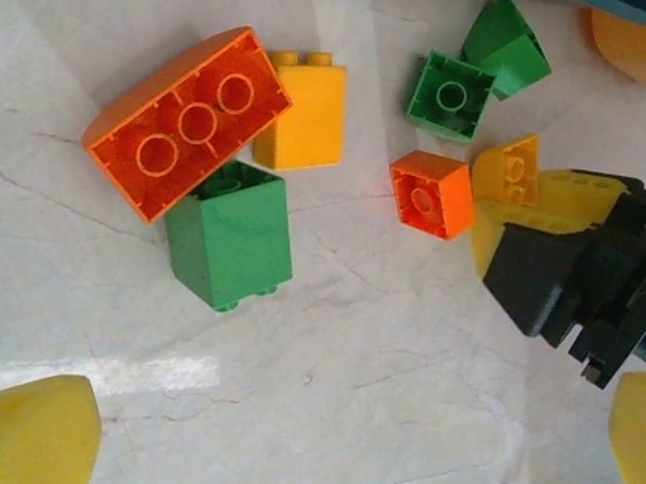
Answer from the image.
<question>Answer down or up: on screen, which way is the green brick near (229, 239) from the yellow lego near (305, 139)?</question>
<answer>down</answer>
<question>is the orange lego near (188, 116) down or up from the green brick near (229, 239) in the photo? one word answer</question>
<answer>up</answer>
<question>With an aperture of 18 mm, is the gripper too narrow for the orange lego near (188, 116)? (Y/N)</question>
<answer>Y</answer>
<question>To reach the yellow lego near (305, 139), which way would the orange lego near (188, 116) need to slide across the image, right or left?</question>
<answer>right</answer>
